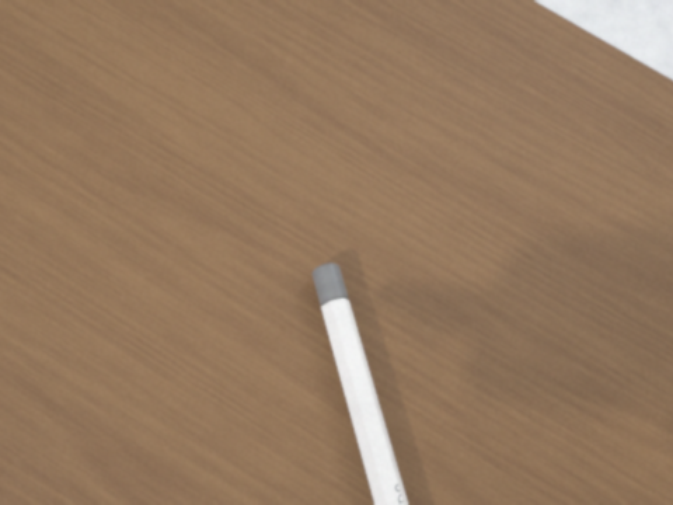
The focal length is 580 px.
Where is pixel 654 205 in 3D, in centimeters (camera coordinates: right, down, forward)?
(13.4, -2.0, 24.3)

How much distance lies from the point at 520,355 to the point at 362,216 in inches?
2.98

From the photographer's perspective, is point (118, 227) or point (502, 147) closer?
point (118, 227)

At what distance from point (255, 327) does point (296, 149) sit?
0.238 feet

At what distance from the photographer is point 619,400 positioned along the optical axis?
0.205m

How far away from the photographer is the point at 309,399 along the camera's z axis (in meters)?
0.186

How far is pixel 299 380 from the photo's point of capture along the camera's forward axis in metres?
0.188

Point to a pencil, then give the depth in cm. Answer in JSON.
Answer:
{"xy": [358, 387], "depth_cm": 18.1}

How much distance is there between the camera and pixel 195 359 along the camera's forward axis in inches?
7.28

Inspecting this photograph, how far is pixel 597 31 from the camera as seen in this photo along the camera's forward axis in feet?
4.170

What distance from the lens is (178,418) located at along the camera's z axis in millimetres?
177

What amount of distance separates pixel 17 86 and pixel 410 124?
149 millimetres

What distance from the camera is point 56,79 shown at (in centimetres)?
21.7

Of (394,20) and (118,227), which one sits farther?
(394,20)

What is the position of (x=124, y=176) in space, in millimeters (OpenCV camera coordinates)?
(-75, -27, 206)

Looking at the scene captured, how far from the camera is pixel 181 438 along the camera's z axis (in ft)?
0.574

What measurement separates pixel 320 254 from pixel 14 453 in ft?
0.362
